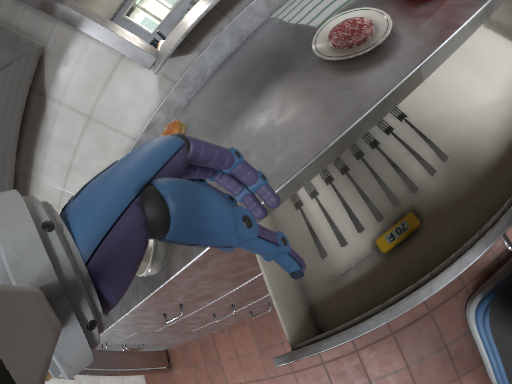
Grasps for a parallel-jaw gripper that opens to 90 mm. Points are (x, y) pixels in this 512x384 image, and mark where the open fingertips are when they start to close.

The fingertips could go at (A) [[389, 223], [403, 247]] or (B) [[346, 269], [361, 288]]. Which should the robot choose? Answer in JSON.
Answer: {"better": "A", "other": "off_balance"}

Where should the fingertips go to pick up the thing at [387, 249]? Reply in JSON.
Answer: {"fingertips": [[378, 226], [399, 257]]}

